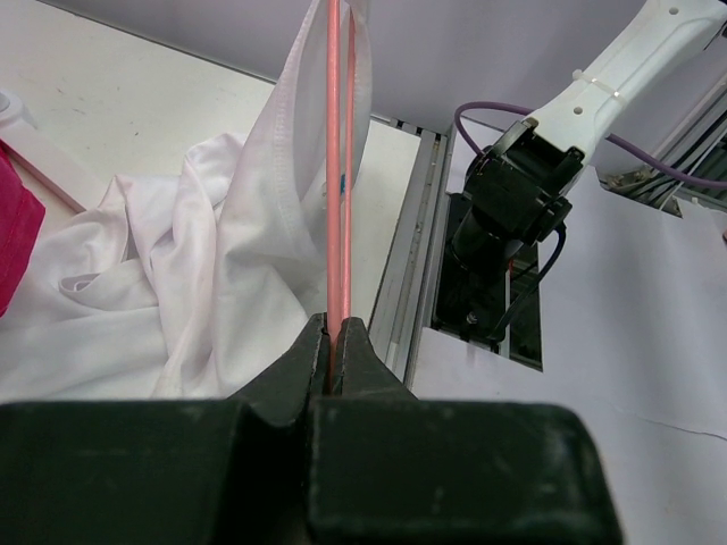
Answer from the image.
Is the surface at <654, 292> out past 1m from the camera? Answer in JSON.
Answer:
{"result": false}
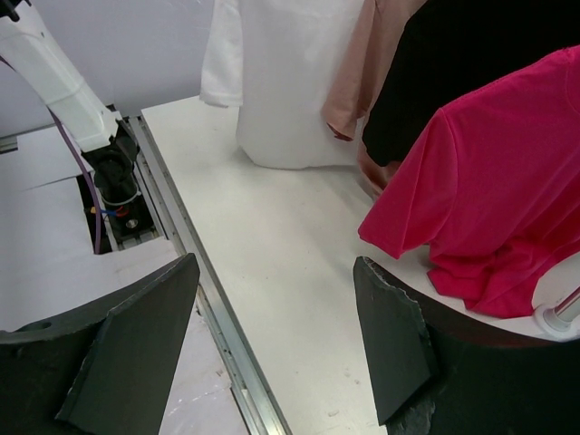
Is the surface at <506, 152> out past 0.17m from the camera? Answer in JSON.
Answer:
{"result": true}
